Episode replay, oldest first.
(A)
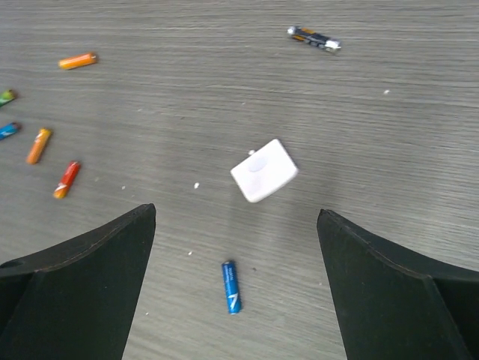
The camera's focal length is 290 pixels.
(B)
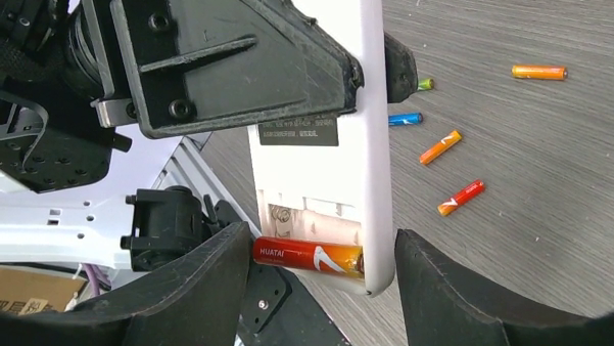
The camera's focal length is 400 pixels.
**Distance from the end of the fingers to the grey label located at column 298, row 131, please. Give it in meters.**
0.045 m

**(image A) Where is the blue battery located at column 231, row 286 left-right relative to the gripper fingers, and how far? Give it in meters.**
Left 0.005 m

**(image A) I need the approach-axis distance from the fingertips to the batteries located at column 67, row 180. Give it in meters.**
0.111 m

